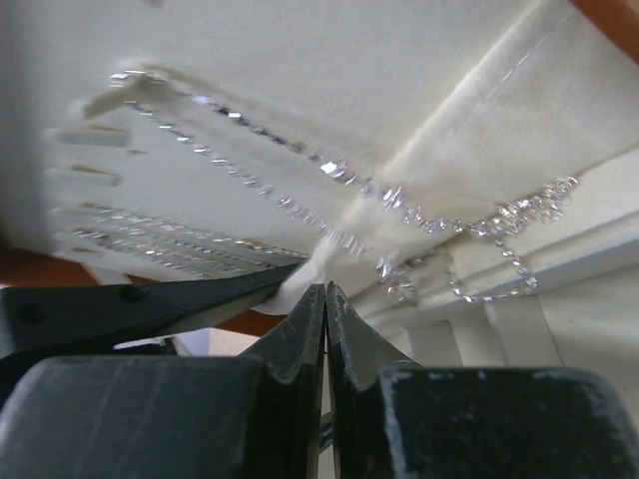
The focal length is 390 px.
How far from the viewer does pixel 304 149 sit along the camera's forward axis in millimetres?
113

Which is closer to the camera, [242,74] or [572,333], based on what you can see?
[242,74]

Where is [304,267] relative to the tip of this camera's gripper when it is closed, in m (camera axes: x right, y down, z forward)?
(-0.009, -0.008, 0.019)

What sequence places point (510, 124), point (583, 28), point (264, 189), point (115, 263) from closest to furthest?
point (583, 28) → point (510, 124) → point (264, 189) → point (115, 263)

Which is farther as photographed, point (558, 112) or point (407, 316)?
point (407, 316)

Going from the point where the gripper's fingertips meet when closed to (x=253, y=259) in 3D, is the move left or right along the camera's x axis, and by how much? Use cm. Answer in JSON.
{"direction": "left", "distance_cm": 3.3}

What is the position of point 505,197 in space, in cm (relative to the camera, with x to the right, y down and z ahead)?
(5.6, -1.5, 12.4)

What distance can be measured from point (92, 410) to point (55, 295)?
4.95 inches

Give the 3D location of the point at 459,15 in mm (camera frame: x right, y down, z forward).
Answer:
(26, -45, 76)

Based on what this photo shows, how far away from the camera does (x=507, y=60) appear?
8.3cm

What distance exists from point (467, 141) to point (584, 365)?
0.399 feet

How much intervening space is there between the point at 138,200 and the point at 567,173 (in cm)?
14.3

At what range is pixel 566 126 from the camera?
3.85 inches

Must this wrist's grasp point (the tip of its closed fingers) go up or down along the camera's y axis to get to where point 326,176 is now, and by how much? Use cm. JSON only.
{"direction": "up", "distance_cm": 3.9}

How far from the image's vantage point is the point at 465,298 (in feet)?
0.488

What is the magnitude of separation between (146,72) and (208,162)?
34mm

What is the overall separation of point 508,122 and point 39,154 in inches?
5.46

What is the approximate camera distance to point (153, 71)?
0.301 feet

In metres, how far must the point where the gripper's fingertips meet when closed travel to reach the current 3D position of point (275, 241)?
0.033

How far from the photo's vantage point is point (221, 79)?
0.093 meters

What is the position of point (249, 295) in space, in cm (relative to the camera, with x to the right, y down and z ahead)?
(-3.3, 2.1, 16.7)

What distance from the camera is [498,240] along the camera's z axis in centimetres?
13.2

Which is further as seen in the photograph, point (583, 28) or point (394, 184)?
point (394, 184)

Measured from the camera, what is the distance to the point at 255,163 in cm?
12.1

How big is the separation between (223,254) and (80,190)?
63 millimetres

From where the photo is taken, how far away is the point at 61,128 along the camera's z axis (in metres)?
0.111

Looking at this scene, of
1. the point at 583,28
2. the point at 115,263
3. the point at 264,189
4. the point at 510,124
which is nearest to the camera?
the point at 583,28
